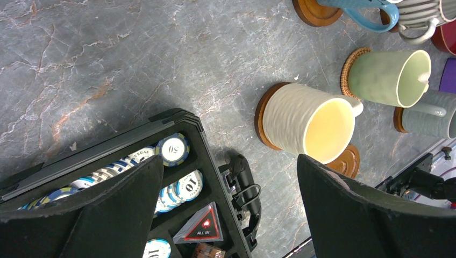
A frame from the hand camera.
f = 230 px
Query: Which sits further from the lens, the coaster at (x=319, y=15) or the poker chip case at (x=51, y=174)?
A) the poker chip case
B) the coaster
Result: B)
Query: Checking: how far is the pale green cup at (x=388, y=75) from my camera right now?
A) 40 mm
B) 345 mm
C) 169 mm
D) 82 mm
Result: B)
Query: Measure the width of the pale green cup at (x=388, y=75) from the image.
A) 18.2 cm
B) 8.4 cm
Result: B)
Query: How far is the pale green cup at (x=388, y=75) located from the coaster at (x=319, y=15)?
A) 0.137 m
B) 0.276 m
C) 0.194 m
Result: A)
